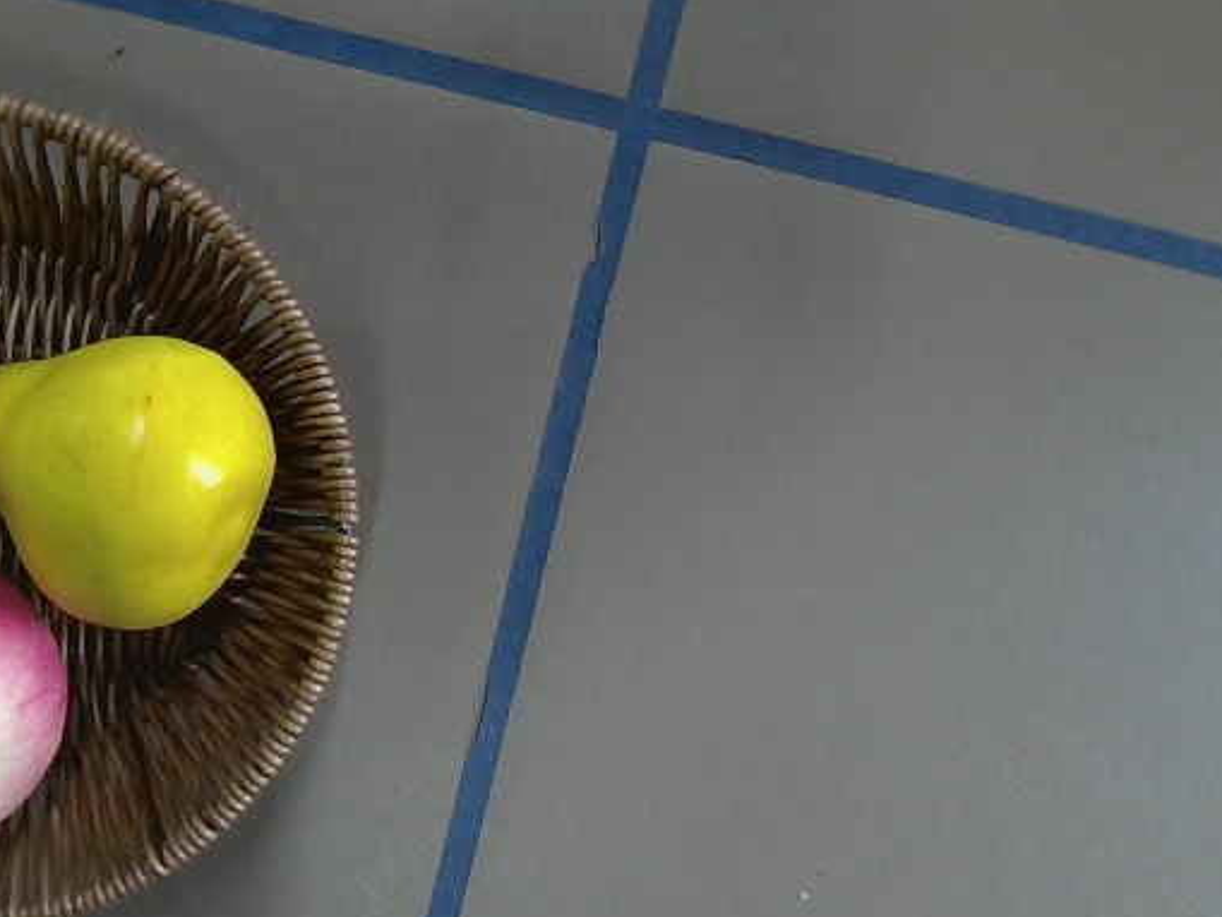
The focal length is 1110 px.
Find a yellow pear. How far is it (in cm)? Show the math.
Location: (121, 452)
Endpoints: (59, 355), (213, 590)
Apparent span = √((213 - 59)² + (590 - 355)²) = 281 px
Actual span ≈ 7.1 cm
Distance from the camera = focal length · actual span / apparent span = 1110 · 7.1 / 281 = 28.0 cm
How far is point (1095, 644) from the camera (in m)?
0.354
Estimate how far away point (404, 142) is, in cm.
34.0
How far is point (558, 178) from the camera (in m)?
0.341
